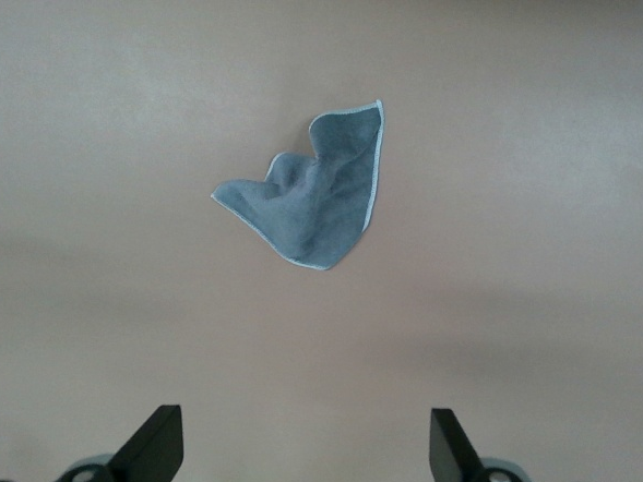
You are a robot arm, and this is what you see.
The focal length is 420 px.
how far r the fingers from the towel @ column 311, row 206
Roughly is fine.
~0.39 m
